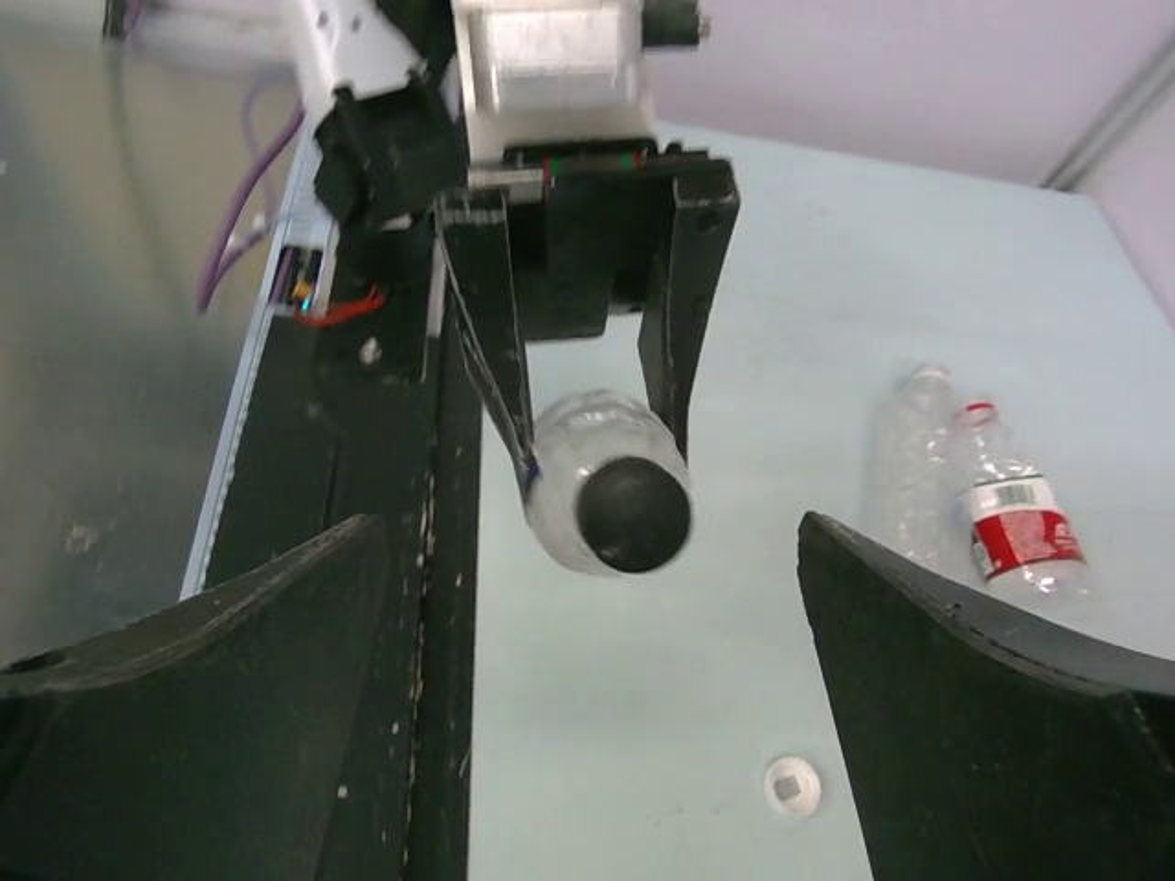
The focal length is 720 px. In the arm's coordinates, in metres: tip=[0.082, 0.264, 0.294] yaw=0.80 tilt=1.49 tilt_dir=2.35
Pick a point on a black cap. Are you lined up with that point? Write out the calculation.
Black cap: at (634, 514)
Going straight down, the gripper lands at: (480, 773)
Error right in the image ≈ 0.017 m
Error up in the image ≈ 0.020 m
Image right, in the arm's axes = (cos(yaw), sin(yaw)) = (cos(0.80), sin(0.80)) = (0.697, 0.717)
Image up, in the arm's axes = (-sin(yaw), cos(yaw)) = (-0.717, 0.697)
Move = error right · image right + error up · image up = 0.017 · (0.697, 0.717) + 0.020 · (-0.717, 0.697) = (-0.002, 0.026) m
Goal = tip + move = (0.082, 0.264) + (-0.002, 0.026) = (0.080, 0.290) m
Length of the move = √((-0.002)² + 0.026²) = 0.026 m
Lined up (within 0.02 m)? 0.026 ≥ 0.02, so no
